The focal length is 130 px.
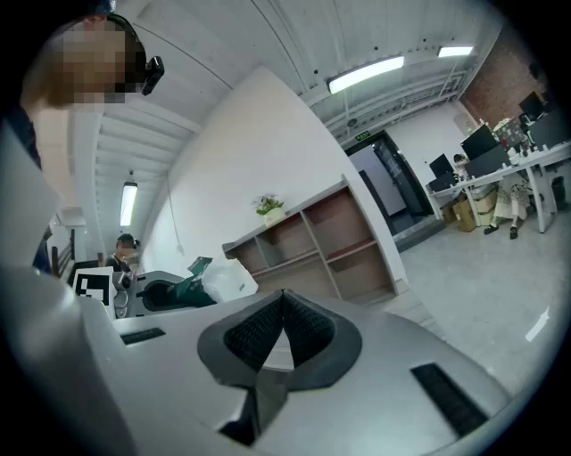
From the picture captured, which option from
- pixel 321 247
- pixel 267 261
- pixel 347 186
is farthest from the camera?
pixel 267 261

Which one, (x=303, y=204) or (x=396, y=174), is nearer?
(x=303, y=204)

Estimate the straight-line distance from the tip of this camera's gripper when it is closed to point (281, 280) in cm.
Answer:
78.3

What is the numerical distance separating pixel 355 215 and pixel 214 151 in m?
1.307

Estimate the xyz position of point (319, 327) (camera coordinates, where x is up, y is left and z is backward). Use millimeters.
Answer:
(-61, -21, -69)

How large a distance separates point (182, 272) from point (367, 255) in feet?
6.500

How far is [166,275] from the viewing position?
0.184 metres

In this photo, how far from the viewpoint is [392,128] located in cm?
228.5

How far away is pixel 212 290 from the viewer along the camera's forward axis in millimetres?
162

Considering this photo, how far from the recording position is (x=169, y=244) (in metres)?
1.597

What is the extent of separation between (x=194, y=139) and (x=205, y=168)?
24.18 inches

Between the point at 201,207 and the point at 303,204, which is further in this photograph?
the point at 201,207

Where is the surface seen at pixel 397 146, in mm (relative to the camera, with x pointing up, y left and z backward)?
(1866, -2598, -2297)

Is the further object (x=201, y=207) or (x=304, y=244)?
(x=201, y=207)

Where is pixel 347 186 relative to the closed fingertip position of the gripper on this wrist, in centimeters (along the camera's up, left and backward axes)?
(23.1, -28.1, -44.3)

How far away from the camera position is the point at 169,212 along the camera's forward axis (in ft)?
5.072

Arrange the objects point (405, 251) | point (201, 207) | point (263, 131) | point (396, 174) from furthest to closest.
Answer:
1. point (396, 174)
2. point (405, 251)
3. point (201, 207)
4. point (263, 131)

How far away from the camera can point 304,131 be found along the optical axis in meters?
0.739

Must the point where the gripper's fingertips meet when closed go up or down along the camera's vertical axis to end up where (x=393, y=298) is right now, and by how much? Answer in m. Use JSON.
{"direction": "down", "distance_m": 0.277}

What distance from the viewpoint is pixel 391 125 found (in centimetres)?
226.8

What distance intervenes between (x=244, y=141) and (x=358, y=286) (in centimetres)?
128.1

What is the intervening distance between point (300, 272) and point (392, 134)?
12.464ft

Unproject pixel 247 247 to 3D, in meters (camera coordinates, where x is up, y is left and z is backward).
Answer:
(-0.144, 0.266, -0.921)

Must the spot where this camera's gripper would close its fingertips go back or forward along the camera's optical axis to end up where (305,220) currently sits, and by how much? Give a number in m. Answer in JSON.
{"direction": "forward", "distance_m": 0.530}

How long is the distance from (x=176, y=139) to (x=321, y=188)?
1942mm

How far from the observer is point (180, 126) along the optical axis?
1.066 meters

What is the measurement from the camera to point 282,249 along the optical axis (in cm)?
83.8
